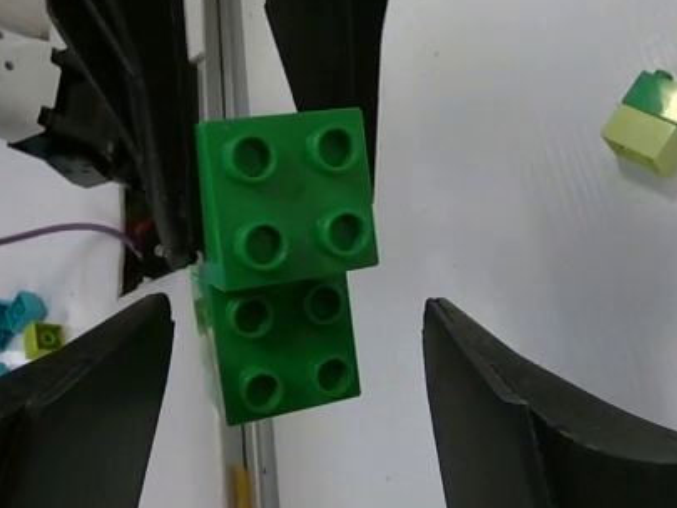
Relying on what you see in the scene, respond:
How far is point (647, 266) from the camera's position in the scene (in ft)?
1.109

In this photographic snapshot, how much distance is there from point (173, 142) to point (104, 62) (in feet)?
0.129

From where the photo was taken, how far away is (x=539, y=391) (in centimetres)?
9.2

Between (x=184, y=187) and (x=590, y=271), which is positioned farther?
(x=590, y=271)

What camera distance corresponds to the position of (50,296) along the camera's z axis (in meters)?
0.666

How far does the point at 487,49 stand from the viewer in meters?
0.423

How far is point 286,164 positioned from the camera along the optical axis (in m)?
0.121

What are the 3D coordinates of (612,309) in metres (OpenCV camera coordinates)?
(0.142, 0.029, 0.344)

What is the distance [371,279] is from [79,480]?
0.348 meters

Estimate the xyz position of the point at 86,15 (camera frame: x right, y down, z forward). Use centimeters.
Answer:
(-5.8, -5.5, 14.7)

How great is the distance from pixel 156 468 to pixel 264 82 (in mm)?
323

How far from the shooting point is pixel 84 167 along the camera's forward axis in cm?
49.0

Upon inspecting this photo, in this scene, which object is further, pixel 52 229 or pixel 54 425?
pixel 52 229

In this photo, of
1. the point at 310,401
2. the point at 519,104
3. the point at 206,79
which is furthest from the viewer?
the point at 206,79

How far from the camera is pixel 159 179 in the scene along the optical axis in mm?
127

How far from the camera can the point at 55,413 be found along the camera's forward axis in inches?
3.39

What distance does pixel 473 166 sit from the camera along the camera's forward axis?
16.13 inches

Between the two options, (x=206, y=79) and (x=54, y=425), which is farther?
(x=206, y=79)

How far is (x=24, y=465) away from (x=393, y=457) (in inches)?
13.49

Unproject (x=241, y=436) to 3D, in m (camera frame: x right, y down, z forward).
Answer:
(-0.070, 0.131, 0.473)

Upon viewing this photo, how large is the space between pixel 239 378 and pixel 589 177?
291 mm

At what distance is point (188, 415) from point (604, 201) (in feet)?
1.091

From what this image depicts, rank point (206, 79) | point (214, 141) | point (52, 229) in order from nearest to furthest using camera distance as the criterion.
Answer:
point (214, 141) → point (206, 79) → point (52, 229)
